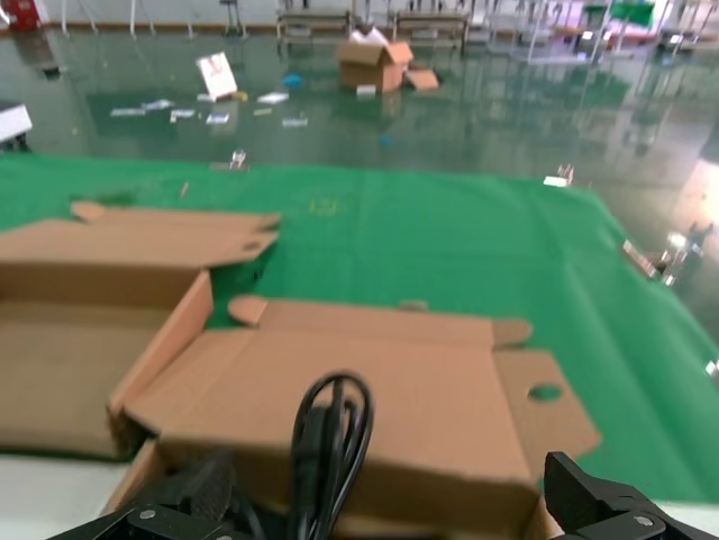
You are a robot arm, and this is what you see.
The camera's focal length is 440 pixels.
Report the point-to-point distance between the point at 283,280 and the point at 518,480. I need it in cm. 34.4
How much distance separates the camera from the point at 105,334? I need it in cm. 43.9
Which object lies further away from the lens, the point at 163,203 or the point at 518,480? point at 163,203
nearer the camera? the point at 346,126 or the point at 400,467 point at 400,467
